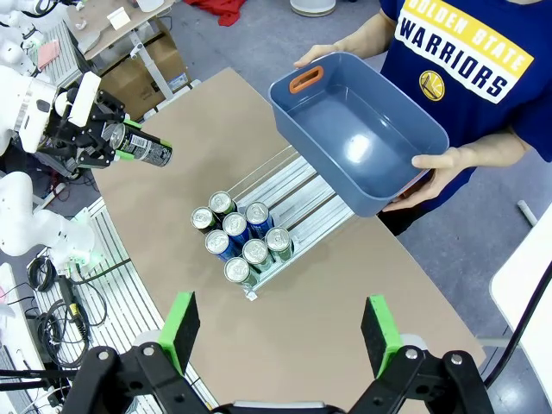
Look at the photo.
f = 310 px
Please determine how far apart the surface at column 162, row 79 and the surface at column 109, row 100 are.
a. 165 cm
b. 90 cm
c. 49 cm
a. 165 cm
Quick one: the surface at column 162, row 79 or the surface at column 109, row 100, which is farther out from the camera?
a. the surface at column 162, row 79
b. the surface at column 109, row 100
a. the surface at column 162, row 79
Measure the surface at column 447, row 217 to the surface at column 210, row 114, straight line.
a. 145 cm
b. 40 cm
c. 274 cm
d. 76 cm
a. 145 cm
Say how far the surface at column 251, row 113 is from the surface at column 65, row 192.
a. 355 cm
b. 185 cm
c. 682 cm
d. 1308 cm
b. 185 cm
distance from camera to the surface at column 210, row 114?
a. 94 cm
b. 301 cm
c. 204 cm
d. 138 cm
a. 94 cm
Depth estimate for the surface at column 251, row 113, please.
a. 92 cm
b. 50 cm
a. 92 cm
